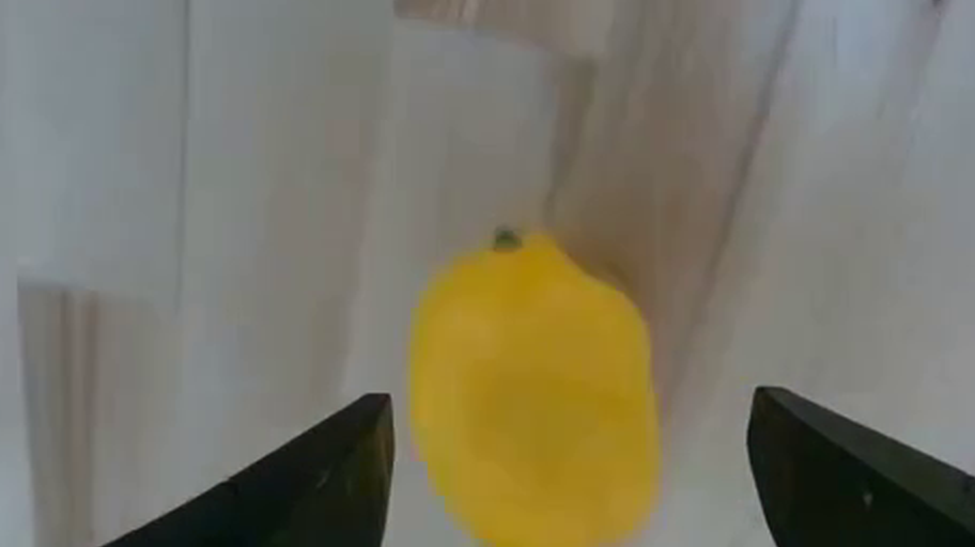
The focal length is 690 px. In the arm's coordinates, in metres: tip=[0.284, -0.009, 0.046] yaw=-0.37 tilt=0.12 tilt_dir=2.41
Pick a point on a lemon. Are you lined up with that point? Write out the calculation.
Lemon: pixel (529, 396)
Spot straight below the gripper: (573, 374)
Error right in the image ≈ -0.008 m
Error up in the image ≈ -0.003 m
Image right, in the arm's axes = (cos(yaw), sin(yaw)) = (cos(-0.37), sin(-0.37)) = (0.932, -0.362)
Image up, in the arm's axes = (-sin(yaw), cos(yaw)) = (0.362, 0.932)
Move = error right × image right + error up × image up = -0.008 × (0.932, -0.362) + (-0.003) × (0.362, 0.932) = (-0.009, 0.000) m
Target = tip + move = (0.284, -0.009) + (-0.009, 0.000) = (0.275, -0.009) m
Length of the move = √((-0.009)² + 0.000²) = 0.009 m
Lined up (within 0.02 m)? 0.009 < 0.02, so yes
